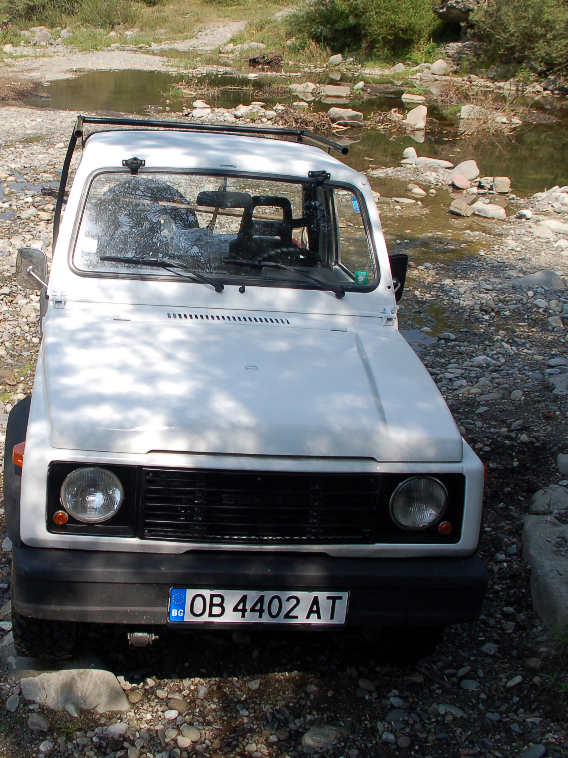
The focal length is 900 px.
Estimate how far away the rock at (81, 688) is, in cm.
321.6
